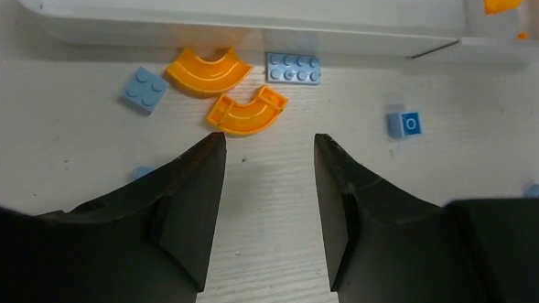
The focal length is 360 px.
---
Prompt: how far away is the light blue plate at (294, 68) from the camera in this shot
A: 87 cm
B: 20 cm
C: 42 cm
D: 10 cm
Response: B

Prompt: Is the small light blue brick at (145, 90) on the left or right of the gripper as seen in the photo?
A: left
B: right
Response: A

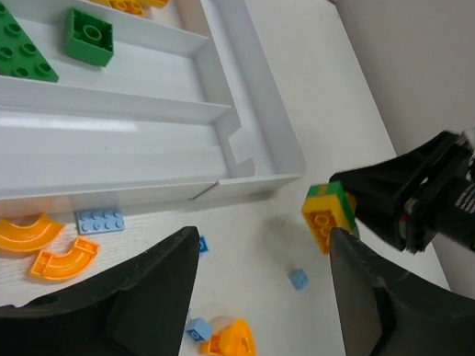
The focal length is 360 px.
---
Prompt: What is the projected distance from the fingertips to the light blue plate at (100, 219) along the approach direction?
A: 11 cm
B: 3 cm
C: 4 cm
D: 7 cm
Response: D

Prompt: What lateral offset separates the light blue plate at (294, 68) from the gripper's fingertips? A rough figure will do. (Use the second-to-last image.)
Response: right: 1 cm

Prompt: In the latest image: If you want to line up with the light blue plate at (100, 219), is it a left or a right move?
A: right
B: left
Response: B

